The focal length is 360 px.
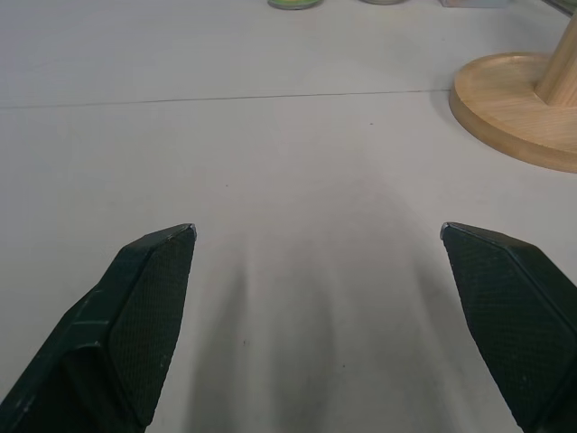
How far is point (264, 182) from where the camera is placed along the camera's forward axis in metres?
0.190

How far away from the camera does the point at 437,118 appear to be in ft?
0.754

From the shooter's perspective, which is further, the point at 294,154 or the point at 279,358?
the point at 294,154

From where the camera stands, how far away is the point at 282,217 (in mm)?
171

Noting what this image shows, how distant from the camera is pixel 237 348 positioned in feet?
0.414

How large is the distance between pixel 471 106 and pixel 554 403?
0.651 feet

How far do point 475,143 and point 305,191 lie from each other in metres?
0.109

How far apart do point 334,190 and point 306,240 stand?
37 millimetres

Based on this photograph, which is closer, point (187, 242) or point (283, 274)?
point (187, 242)

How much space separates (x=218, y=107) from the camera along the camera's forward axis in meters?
0.249

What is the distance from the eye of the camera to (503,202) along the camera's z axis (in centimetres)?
17.3

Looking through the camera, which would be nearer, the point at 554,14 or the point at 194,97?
the point at 194,97

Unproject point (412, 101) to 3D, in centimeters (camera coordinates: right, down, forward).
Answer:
(8.6, -8.0, 24.7)

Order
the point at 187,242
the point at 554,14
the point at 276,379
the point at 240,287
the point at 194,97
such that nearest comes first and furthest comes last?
the point at 187,242, the point at 276,379, the point at 240,287, the point at 194,97, the point at 554,14

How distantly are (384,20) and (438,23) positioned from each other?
54 mm

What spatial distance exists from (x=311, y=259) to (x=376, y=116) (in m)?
0.127

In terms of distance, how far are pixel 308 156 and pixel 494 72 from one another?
15.4cm

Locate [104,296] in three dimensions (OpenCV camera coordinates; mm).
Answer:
(-33, 14, 63)

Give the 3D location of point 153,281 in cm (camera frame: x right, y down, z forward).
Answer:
(-2.8, 1.3, 7.3)

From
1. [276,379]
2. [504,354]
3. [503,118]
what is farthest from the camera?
[503,118]

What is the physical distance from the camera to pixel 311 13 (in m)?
0.390

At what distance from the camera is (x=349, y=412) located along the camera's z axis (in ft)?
0.360

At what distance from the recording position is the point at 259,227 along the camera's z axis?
0.167 meters
